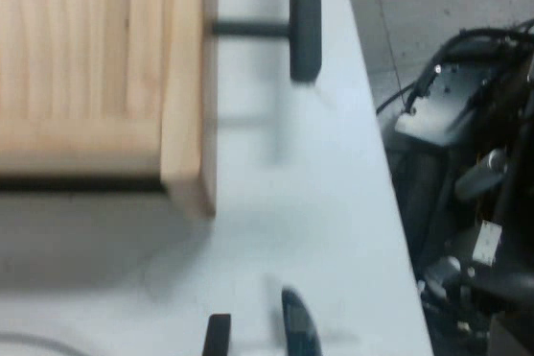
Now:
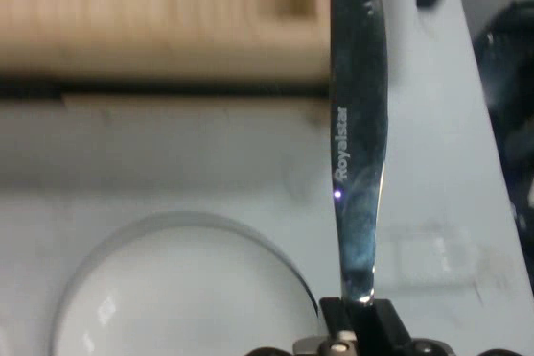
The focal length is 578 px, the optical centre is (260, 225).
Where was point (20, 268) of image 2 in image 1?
out of view
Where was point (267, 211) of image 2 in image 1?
[119, 315]
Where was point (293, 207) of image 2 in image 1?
[153, 310]
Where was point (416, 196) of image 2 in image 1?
[308, 294]
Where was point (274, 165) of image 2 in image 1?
[130, 255]
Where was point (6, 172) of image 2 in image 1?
out of view
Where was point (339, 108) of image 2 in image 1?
moved
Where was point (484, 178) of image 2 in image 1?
[393, 271]
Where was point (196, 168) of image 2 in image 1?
[27, 259]
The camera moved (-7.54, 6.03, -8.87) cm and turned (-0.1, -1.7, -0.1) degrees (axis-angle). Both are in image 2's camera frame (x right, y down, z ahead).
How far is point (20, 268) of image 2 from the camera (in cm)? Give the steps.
Match in image 1: out of view, so can't triangulate
Estimated depth ≈ 41.1 cm
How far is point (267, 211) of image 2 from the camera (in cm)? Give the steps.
Match in image 1: (119, 315)
Lens distortion: small
Corrected for the turn = (119, 315) rotated by (0.1, 1.7, 0.1) degrees = (137, 313)
Shift in x = 137 − 267 = -130 px
Pixels from centre = 137 − 260 = -123 px
Depth = (focal length × move right − pixels from centre × move ahead) ÷ shift = (578 × (-7.54) − (-123) × (-8.87)) ÷ (-130) = (-4358.12 − 1091.01) ÷ (-130) = -5449.13 ÷ (-130) = 41.9 cm
